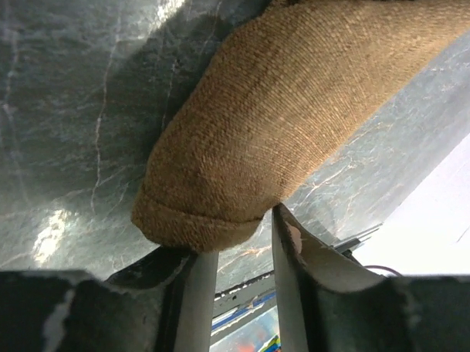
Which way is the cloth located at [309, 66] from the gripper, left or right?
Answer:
Right
